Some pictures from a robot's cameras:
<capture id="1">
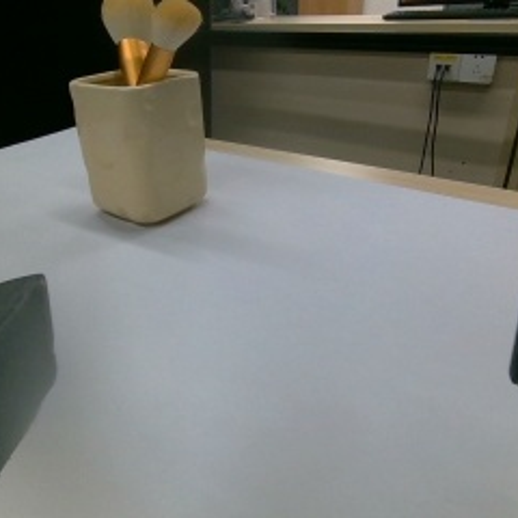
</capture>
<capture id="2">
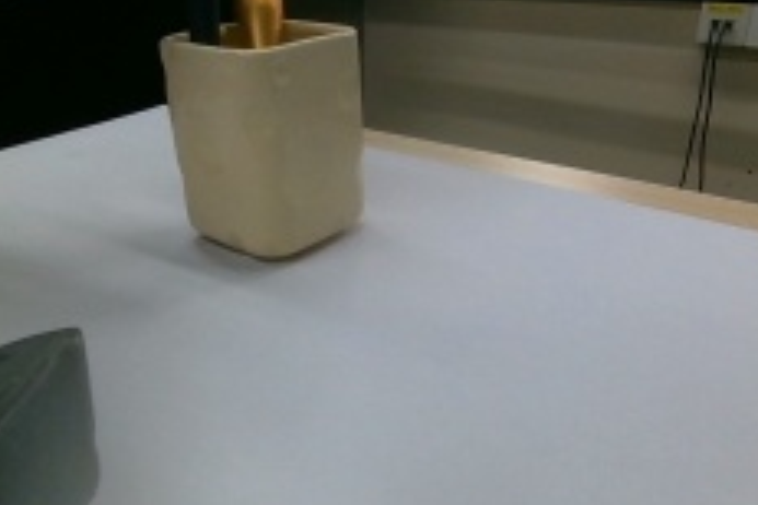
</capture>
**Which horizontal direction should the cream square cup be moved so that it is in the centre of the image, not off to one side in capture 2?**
Right

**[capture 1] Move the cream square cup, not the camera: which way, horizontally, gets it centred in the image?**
Right

